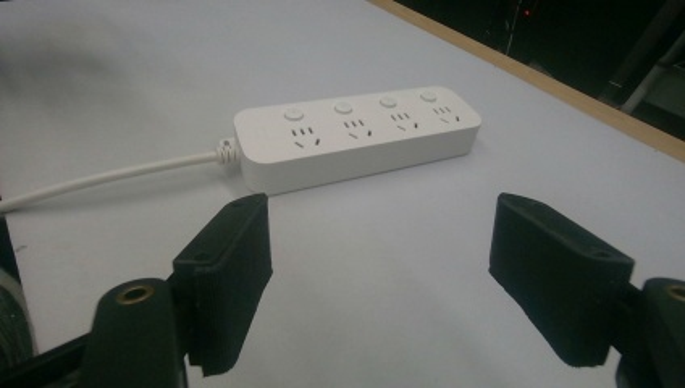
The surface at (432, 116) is 3.3 cm above the table.
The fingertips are 10.6 cm off the table.
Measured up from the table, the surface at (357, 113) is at 3.2 cm.
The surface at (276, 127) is 3.2 cm above the table.
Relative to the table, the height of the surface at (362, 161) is 1.7 cm.
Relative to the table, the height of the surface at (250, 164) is 2.7 cm.
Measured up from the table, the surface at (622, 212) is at 0.0 cm.
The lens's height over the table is 19.0 cm.
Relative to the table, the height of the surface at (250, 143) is 3.2 cm.
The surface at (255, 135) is 3.2 cm above the table.
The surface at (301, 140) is 3.2 cm above the table.
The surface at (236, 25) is 0.0 cm above the table.
